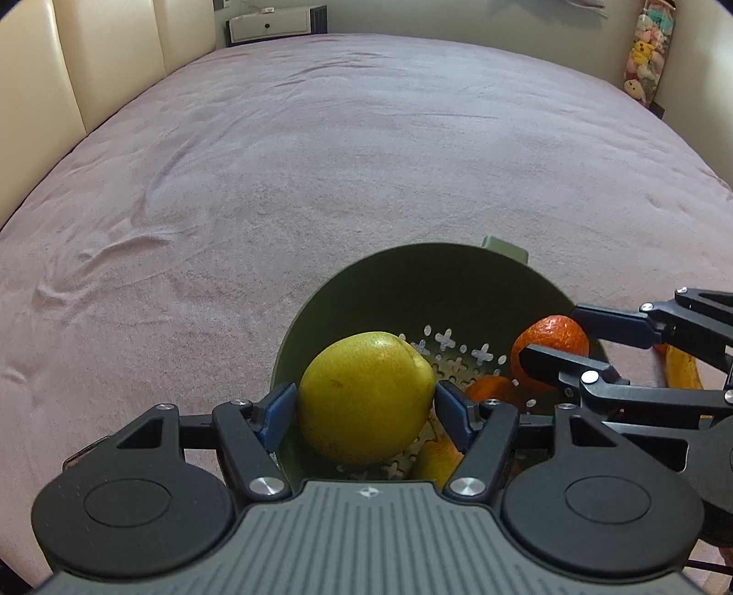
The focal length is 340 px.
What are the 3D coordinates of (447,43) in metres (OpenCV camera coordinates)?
(0.315, -1.048, 1.038)

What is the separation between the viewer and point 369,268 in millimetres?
212

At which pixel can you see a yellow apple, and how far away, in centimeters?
[364,398], 12.9 centimeters

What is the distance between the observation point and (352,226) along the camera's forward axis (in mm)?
343

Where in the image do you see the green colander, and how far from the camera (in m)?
(412, 284), 0.231 m

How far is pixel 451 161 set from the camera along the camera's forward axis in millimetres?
431

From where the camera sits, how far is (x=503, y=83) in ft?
2.316

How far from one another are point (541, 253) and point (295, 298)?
25.4 centimetres

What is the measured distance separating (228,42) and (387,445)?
81.91 inches

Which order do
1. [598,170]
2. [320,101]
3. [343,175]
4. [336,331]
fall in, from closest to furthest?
[336,331], [343,175], [598,170], [320,101]

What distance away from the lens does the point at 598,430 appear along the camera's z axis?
0.072 m

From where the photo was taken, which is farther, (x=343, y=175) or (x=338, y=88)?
(x=338, y=88)

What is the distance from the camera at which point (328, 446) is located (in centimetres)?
13.6

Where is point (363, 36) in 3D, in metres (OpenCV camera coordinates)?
(-0.017, -1.097, 1.071)

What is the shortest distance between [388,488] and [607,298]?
0.337 meters

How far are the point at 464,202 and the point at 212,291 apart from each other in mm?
288

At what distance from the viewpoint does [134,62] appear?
2.258 ft

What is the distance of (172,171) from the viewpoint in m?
0.433

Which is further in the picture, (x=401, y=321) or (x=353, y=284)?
(x=401, y=321)
